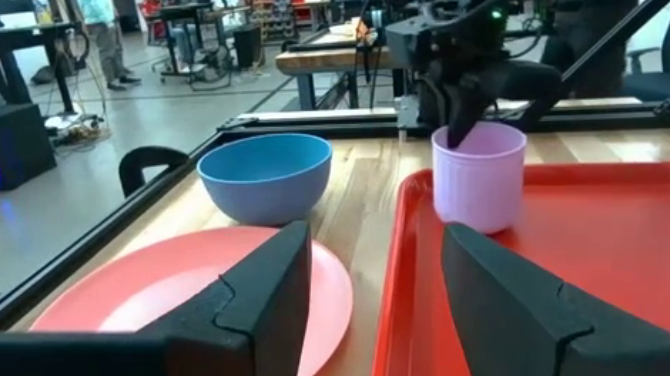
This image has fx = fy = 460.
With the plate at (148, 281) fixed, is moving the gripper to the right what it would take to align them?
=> No.
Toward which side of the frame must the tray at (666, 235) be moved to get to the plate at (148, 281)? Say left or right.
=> Left.
